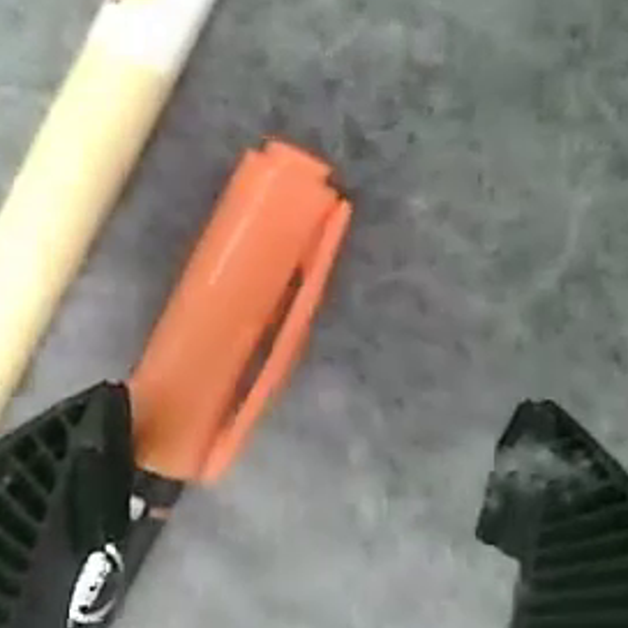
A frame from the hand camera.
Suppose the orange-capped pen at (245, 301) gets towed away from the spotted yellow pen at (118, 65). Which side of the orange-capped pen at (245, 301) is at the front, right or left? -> right
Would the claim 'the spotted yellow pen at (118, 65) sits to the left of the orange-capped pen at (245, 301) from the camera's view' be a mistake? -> no
